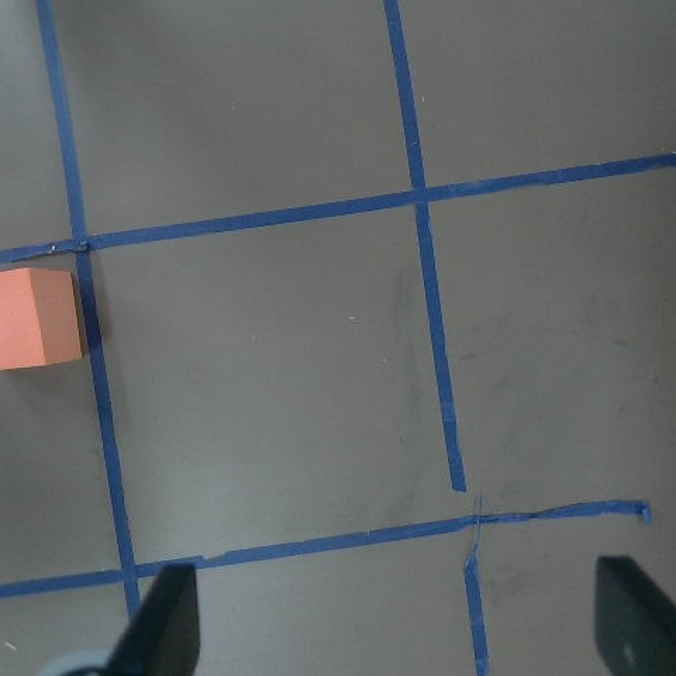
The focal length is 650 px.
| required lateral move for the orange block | left |
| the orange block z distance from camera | 40.5 cm |
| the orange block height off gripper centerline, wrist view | 4.6 cm up |
